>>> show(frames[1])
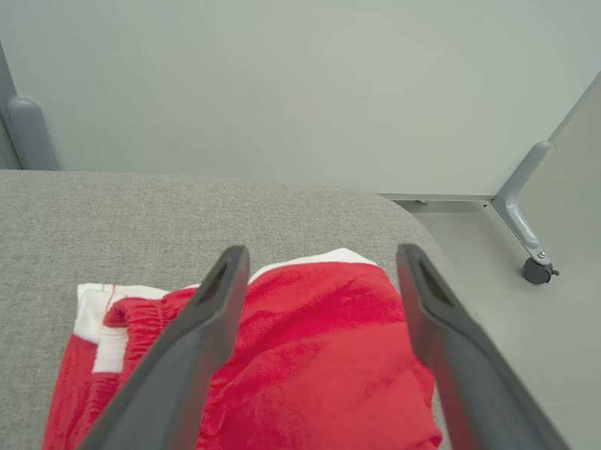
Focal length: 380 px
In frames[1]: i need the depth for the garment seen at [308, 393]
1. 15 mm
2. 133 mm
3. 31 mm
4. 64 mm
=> 2
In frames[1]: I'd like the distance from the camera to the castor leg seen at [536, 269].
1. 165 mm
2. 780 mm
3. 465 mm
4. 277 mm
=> 2
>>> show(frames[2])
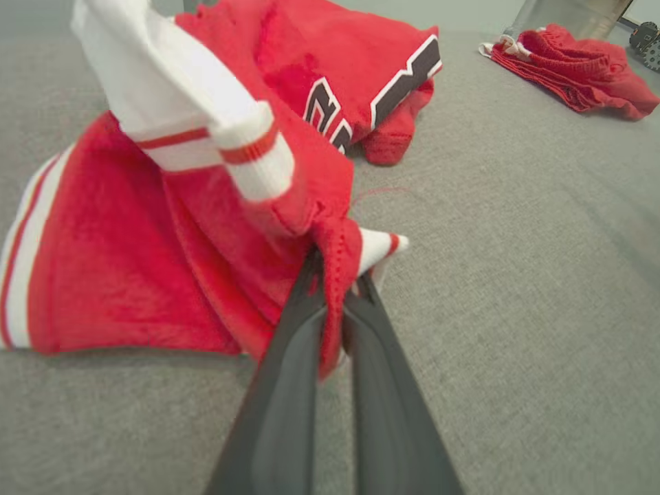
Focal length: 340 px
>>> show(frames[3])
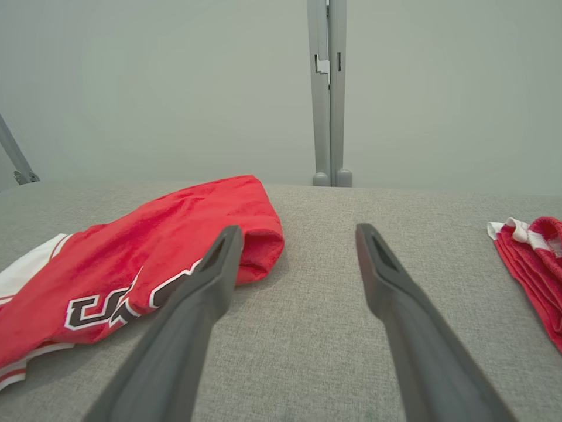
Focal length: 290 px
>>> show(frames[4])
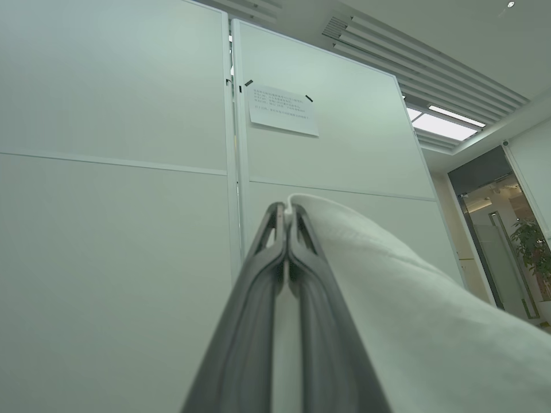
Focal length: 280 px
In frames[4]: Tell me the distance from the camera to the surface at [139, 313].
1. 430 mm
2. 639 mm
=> 2
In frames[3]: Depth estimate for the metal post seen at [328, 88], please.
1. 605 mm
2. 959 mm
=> 1
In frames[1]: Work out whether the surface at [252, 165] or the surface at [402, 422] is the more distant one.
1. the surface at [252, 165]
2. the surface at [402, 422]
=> 1
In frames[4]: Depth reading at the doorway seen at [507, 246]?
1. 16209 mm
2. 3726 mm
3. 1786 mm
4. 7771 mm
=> 2
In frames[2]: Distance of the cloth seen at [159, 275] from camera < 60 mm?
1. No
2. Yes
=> 1
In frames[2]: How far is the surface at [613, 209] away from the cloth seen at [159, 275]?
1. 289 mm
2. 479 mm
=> 1
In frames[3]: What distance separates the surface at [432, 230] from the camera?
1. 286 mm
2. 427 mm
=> 1
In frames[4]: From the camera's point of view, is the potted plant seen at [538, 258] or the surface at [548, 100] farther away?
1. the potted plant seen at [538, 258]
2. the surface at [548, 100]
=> 1
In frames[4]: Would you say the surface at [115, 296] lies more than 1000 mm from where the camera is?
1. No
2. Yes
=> 1
